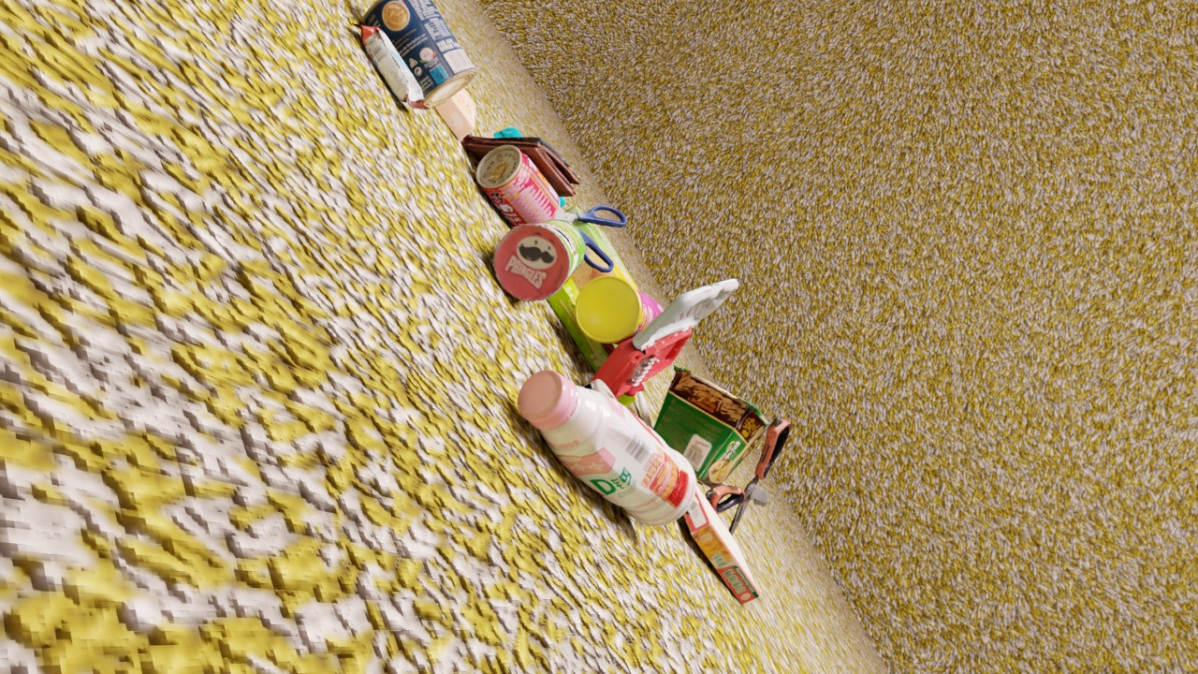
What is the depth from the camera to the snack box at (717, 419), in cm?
103.0
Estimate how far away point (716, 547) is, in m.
0.958
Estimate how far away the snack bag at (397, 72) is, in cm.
85.3
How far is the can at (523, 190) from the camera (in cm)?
101.0
